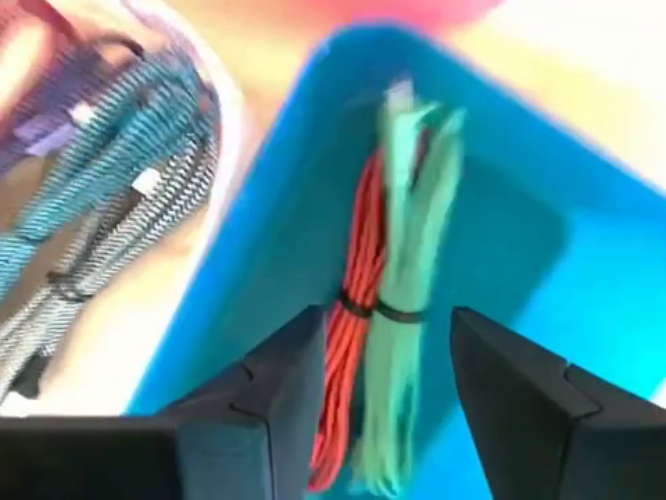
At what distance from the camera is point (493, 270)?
18.0cm

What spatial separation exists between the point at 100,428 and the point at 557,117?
178mm

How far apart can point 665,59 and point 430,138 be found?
0.10m

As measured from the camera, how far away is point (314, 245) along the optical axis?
0.18m

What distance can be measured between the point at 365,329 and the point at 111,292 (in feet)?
0.35

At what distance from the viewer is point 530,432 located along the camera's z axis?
0.225 feet

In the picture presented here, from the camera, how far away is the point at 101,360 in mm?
197

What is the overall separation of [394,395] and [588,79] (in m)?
0.14

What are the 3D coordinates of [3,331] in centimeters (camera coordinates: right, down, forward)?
(-12.7, 3.1, 17.7)

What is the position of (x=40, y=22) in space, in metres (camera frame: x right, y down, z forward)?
(-0.103, -0.080, 0.162)

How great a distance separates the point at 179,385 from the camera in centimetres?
19.7

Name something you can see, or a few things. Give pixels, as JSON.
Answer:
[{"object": "bundled cable", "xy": [387, 279]}]

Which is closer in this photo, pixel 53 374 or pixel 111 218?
pixel 111 218

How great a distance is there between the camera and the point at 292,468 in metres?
0.07

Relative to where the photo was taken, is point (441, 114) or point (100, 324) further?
point (100, 324)

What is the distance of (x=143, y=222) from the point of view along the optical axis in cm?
16.8

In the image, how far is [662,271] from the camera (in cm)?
17.8

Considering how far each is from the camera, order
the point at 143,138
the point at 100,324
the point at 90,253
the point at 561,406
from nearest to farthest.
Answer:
the point at 561,406, the point at 143,138, the point at 90,253, the point at 100,324
